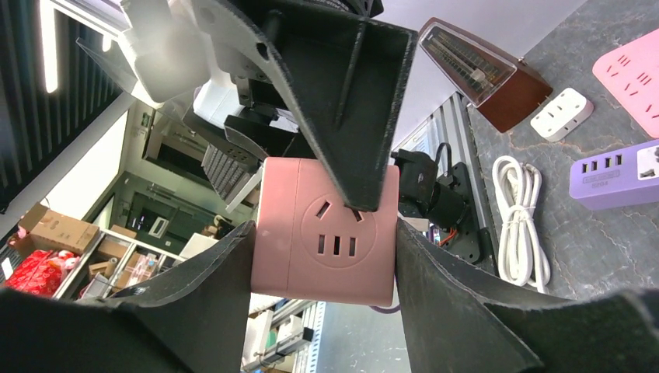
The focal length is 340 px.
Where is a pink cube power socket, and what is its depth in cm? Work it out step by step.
Position in the image: (326, 244)
Edge pixels: (321, 300), (330, 180)
Apparent size = sqrt((330 - 321)**2 + (300 - 180)**2) = 120 px
Physical size ~ 4.8 cm
Depth = focal length * physical size / apparent size = 340 * 4.8 / 120 = 13.6 cm
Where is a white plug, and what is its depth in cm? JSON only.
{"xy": [566, 112], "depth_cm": 43.3}
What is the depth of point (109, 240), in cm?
377.4
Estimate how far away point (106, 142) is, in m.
4.33
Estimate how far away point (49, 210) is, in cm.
364.7
